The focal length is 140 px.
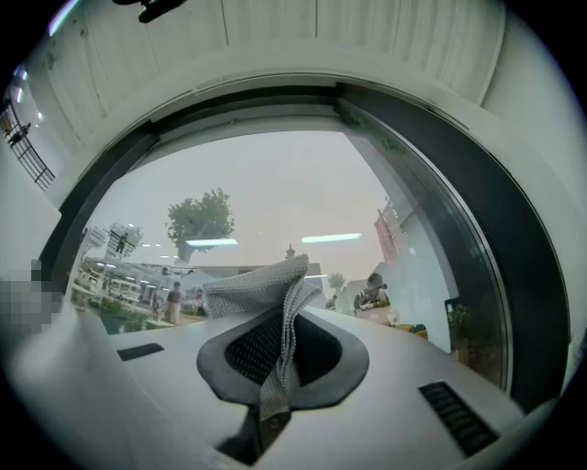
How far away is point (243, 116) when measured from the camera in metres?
0.827

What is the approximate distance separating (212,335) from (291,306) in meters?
0.064

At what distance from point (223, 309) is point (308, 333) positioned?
0.067m

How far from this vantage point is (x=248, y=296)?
0.310 ft

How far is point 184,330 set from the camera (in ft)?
0.274

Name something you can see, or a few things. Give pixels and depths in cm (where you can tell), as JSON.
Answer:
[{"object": "cloth", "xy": [260, 298], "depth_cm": 9.4}, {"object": "glass", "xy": [274, 193]}]

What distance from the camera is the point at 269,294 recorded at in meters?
0.094

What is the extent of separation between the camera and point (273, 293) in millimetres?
94

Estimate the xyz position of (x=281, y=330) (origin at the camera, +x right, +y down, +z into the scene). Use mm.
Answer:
(-7, 68, 86)

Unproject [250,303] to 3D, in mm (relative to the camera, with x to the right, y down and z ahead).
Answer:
(-30, 51, 94)

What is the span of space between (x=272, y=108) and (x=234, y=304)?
122.7 cm

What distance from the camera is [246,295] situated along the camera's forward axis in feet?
0.311

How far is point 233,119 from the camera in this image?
32.72 inches

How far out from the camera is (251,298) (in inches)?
3.72
